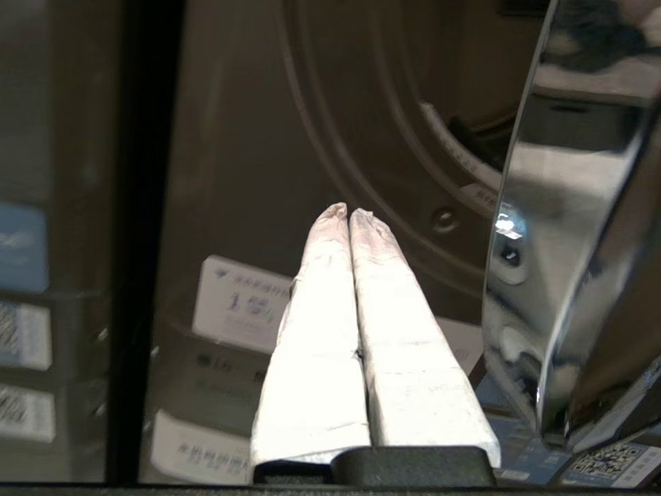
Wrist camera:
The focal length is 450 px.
Prompt: From where the camera is, is the point at 5,168 the more distant one compared to the point at 72,276? Yes or no?
Response: no

Prompt: Depth to the point at 95,170, please. I need it in inches.
Response: 15.5 inches

Prompt: how far away is the point at 236,313 from the camera in this shot
I need it in inches.
Response: 17.3 inches

Prompt: Taking 7 inches as the threshold, is the point at 452,311 beyond it from the camera? Yes or no?
Response: yes

Prompt: Say the depth of the point at 58,324. I need it in inches.
Response: 18.3 inches

Prompt: What is the depth value of the point at 186,349, in inches?
Response: 18.5 inches

